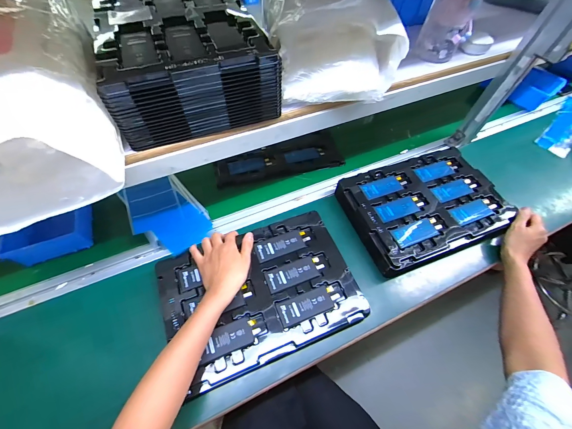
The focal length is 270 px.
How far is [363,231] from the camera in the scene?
56.1cm

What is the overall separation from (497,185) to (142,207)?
113.7 centimetres

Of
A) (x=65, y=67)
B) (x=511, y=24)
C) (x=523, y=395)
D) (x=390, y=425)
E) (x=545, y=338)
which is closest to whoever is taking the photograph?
(x=65, y=67)

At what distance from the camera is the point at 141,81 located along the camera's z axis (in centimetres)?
32.6

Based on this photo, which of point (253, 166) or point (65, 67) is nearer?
point (65, 67)

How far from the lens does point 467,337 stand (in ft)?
2.740

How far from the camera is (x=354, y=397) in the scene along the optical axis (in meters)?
0.993

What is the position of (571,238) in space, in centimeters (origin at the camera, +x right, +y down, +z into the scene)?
(77.3, 6.5, 72.2)

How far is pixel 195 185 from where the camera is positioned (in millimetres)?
625

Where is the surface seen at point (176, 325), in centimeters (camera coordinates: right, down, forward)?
(-18.0, 18.2, 43.6)

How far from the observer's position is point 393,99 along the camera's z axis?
513 mm

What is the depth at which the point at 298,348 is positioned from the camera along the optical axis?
436 mm

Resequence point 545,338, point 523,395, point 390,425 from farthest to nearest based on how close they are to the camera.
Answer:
point 390,425
point 545,338
point 523,395

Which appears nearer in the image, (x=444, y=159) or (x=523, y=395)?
(x=523, y=395)

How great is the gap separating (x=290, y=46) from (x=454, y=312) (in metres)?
0.876

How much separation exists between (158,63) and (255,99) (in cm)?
13.3

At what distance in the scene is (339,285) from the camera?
1.592ft

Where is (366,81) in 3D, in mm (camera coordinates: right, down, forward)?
(135, -224, 447)

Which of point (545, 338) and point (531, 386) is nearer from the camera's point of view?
point (531, 386)

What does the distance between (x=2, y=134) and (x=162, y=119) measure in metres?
0.166

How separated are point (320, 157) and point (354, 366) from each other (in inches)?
31.92

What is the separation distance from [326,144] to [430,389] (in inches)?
35.95

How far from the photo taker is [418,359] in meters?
0.944
